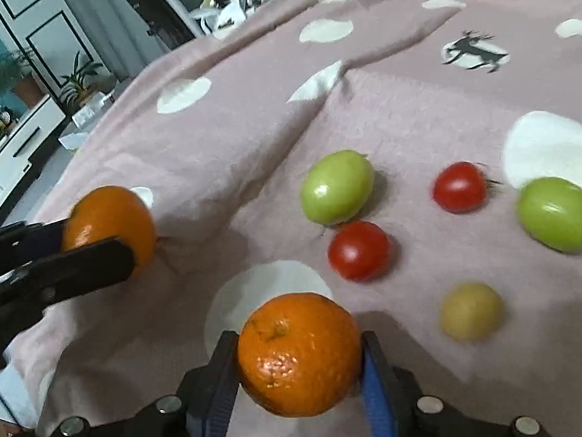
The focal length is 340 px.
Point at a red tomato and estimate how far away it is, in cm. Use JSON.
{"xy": [359, 251], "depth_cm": 15.4}
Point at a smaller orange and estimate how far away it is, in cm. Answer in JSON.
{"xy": [110, 211], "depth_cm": 12.2}
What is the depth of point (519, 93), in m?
0.21
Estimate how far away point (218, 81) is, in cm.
34.5
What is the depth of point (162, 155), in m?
0.29
